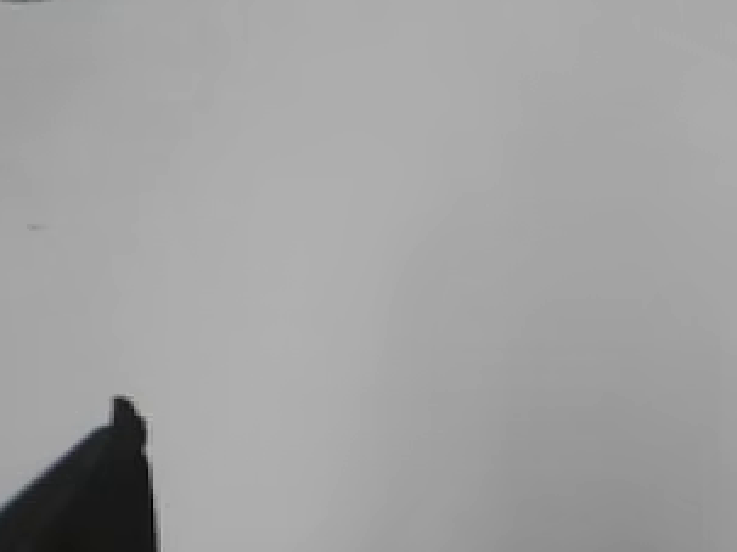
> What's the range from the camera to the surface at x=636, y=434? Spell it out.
thirty-seven centimetres
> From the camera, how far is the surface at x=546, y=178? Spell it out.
forty-two centimetres
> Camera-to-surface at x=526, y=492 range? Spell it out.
thirty-six centimetres
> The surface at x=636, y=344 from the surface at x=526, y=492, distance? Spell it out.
seven centimetres
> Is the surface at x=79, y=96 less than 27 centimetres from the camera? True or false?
false
